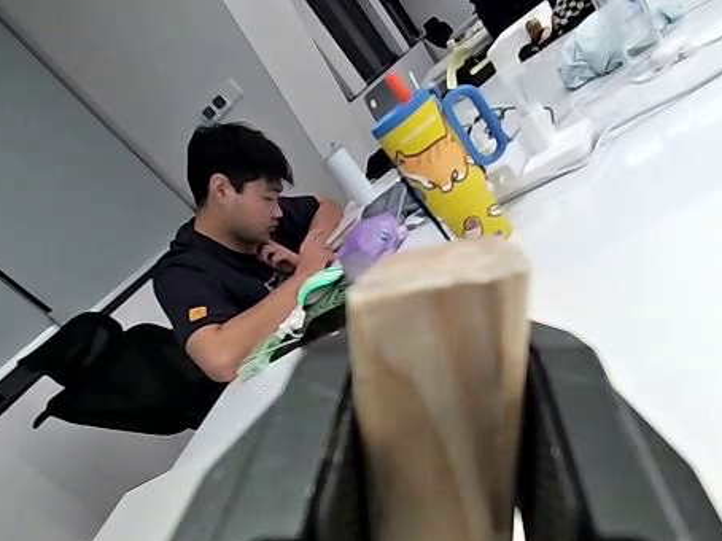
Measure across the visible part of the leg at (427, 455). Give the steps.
True size ≈ 2.2 cm
Edges: (364, 455), (517, 455)
Apparent size = 517 − 364 = 153 px
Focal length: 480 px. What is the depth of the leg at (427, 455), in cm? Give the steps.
Distance = focal length × true size / apparent size = 480 × 2.2 / 153 = 6.9 cm
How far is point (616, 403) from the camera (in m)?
0.063
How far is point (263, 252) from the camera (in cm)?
116.4
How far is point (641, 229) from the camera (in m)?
0.448
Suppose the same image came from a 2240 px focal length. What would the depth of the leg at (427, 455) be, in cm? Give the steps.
Distance = focal length × true size / apparent size = 2240 × 2.2 / 153 = 32.2 cm
